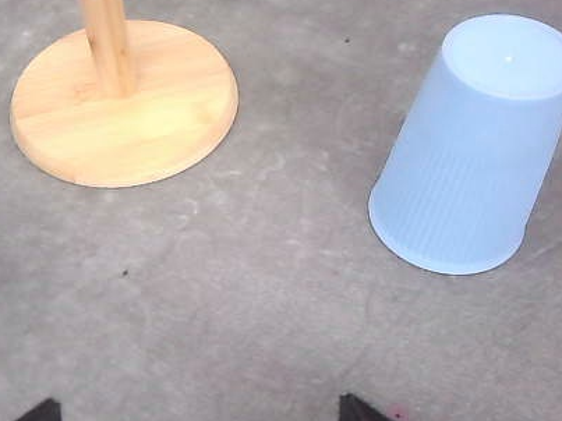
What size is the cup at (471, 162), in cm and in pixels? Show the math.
Real span: about 12.5 cm
Edge pixels: (422, 267), (537, 22)
Span in the image = sqrt((537 - 422)^2 + (267 - 22)^2) = 271 px
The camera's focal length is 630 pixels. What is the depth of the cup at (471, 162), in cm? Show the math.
Distance from the camera = focal length * real span / span in the image = 630 * 12.5 / 271 = 29.1 cm
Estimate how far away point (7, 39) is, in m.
0.472
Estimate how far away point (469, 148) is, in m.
0.279
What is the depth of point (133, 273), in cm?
34.7
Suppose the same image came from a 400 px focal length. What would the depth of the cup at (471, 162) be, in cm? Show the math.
Distance from the camera = focal length * real span / span in the image = 400 * 12.5 / 271 = 18.5 cm
